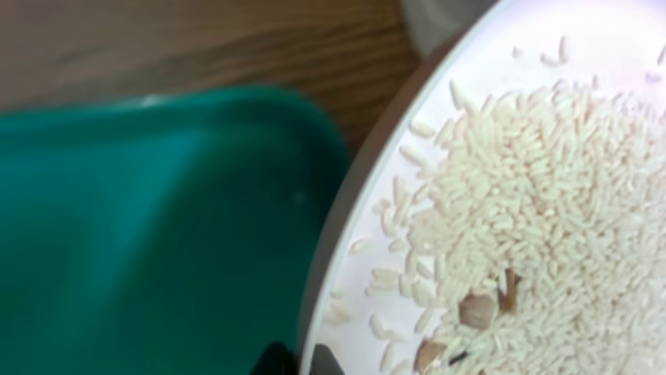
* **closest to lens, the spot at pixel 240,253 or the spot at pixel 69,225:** spot at pixel 69,225
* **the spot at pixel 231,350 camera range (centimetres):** 23.4
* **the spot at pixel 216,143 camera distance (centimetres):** 23.0
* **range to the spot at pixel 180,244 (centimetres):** 22.1
